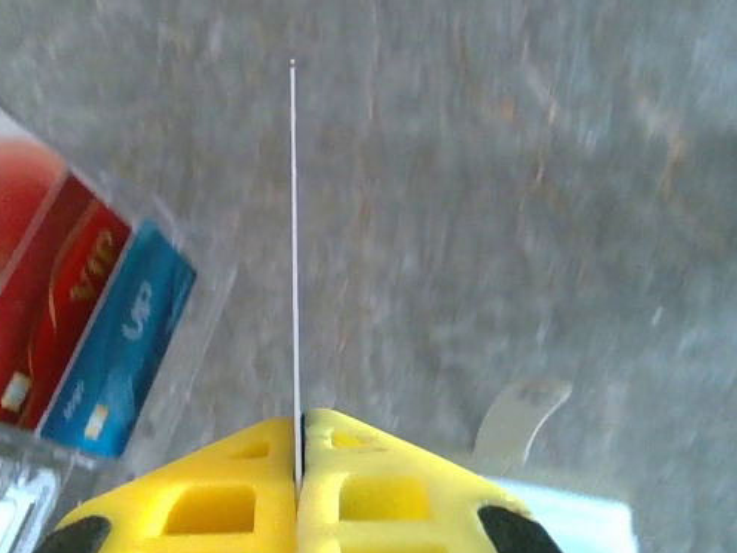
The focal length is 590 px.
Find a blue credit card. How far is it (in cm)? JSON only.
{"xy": [94, 412], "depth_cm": 21.2}
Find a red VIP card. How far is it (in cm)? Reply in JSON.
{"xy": [8, 370], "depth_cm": 19.4}
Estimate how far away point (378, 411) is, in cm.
24.7
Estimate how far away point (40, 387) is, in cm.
20.7
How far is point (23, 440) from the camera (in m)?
0.198
